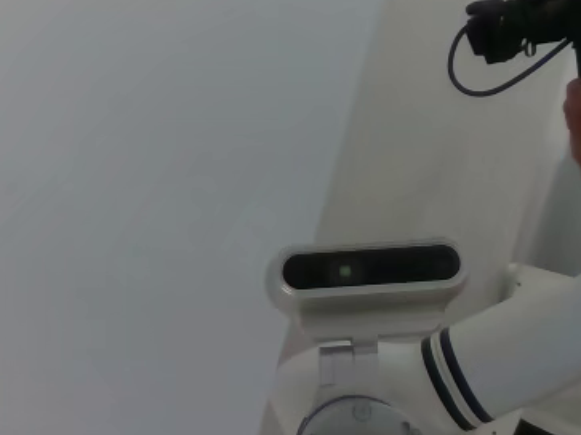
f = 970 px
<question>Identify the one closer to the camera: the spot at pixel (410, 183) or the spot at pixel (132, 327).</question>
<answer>The spot at pixel (132, 327).</answer>
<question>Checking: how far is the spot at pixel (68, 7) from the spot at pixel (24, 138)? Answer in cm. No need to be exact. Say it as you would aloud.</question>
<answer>Thirteen centimetres.</answer>
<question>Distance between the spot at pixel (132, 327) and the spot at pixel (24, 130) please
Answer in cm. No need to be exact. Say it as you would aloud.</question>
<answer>Twenty-one centimetres.</answer>
